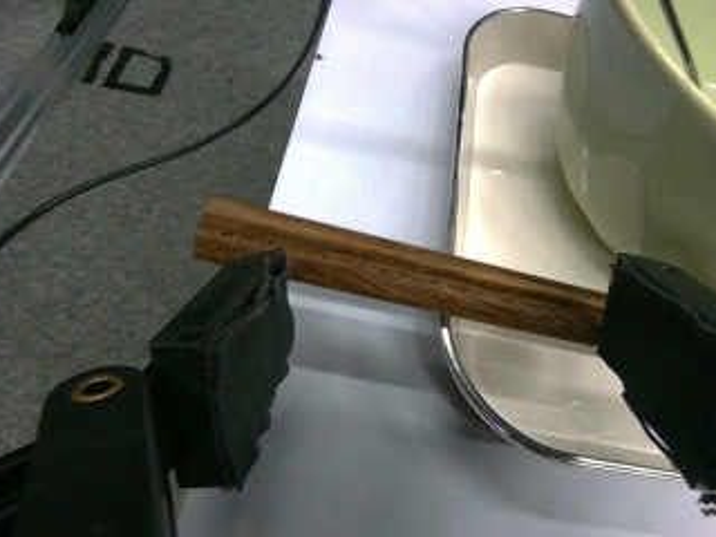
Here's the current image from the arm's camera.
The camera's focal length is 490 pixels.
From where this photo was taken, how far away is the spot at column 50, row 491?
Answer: 0.052 metres.
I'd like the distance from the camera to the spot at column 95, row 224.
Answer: 0.832 metres.
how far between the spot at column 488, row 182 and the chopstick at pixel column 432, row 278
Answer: 0.064 metres.
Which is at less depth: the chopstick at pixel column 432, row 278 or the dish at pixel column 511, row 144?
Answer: The chopstick.
